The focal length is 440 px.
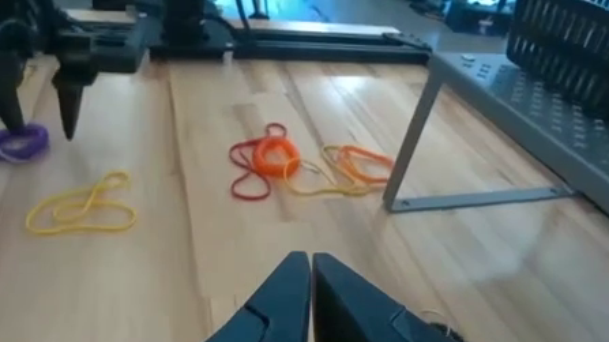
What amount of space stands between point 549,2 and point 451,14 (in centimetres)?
422.0

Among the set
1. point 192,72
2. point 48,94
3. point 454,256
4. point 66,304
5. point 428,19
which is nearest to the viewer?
point 66,304

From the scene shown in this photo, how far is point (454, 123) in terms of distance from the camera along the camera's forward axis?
551mm

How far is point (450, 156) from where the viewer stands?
0.485 metres

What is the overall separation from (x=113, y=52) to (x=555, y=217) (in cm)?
40.7

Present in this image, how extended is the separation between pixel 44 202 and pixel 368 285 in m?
0.315

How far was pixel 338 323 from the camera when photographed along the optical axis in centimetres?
7.5

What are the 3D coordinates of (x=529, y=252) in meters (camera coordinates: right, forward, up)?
(0.184, 0.371, -0.068)

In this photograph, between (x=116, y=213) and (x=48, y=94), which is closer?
(x=116, y=213)

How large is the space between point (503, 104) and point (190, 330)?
0.734ft

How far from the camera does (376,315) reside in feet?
0.234

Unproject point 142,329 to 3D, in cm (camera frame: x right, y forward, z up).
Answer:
(-9.5, 24.9, -9.3)

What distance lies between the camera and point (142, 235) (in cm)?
31.0

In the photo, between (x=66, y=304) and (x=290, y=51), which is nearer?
(x=66, y=304)

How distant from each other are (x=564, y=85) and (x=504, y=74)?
0.037m

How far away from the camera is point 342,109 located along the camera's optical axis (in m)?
0.534

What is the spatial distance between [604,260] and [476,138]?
195 mm

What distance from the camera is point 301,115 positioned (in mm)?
504

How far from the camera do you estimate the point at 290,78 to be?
587 millimetres

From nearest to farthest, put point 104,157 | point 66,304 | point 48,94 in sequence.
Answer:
point 66,304 < point 104,157 < point 48,94

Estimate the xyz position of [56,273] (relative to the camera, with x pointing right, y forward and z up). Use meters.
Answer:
(-0.160, 0.270, -0.066)

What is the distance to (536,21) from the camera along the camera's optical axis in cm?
28.4

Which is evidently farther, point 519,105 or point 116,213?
point 116,213
